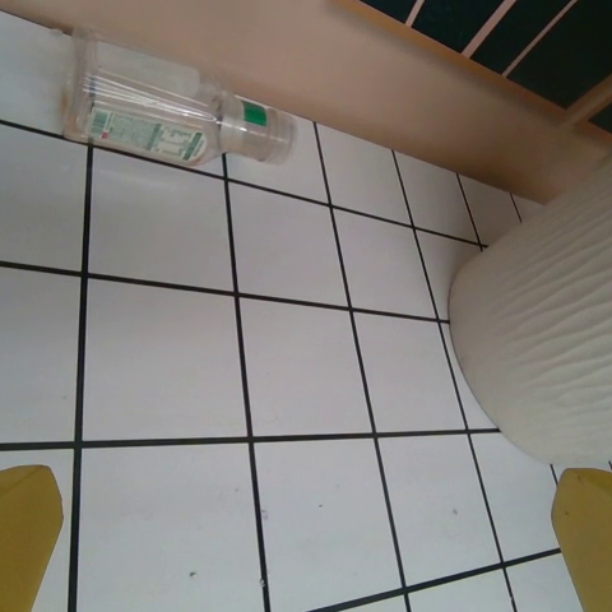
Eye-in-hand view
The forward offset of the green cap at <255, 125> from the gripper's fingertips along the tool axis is 31.8 cm.
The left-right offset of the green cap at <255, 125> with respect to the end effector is 3.5 cm left.
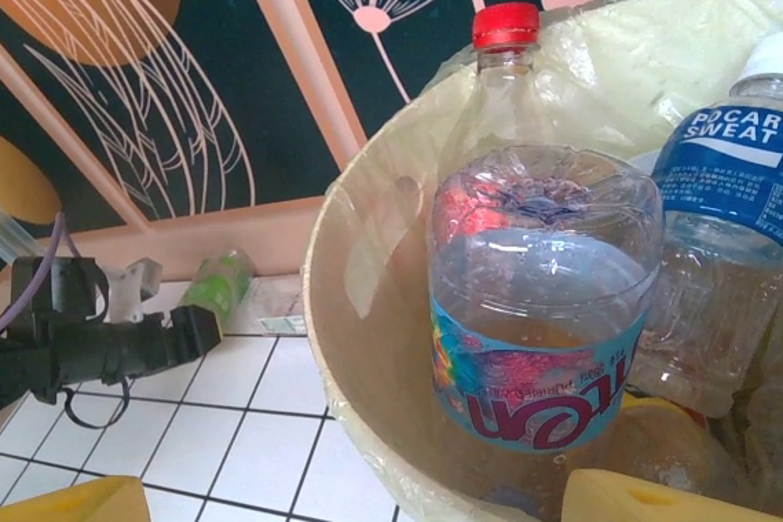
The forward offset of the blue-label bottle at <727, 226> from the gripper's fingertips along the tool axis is 13.0 cm.
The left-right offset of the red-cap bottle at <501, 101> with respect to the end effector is 7.9 cm right.
